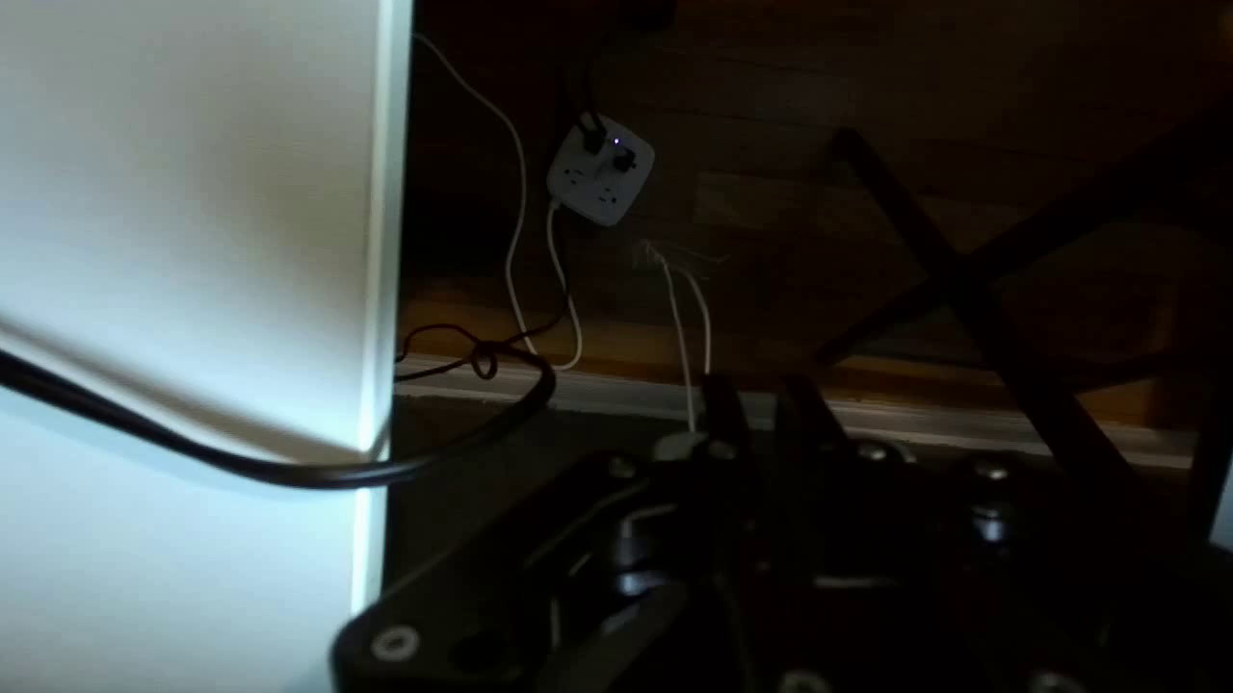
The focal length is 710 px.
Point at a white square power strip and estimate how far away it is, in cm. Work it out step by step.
Position in the image: (597, 189)
Edge pixels: (576, 211), (623, 127)
Span in pixels = sqrt((623 - 576)**2 + (211 - 127)**2) = 96 px
True span ~ 10.8 cm
Distance = focal length * true span / span in pixels = 710 * 10.8 / 96 = 79.9 cm
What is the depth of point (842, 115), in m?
0.816
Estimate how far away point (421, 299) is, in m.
0.866
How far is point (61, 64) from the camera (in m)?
0.127
